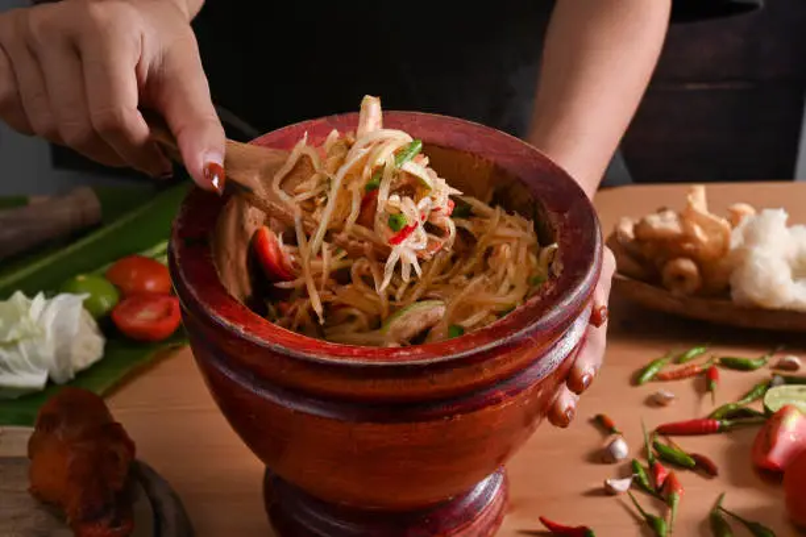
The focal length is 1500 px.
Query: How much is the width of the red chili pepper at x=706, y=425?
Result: 0.3 inches
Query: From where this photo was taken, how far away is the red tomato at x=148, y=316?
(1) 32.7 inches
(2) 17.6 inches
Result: (1) 32.7 inches
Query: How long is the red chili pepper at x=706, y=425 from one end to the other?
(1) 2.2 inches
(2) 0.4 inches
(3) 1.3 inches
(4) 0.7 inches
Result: (1) 2.2 inches
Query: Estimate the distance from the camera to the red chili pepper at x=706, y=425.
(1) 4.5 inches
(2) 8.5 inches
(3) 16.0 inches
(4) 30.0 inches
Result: (4) 30.0 inches
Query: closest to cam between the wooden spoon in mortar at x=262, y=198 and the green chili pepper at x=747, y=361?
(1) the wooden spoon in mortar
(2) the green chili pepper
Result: (1) the wooden spoon in mortar
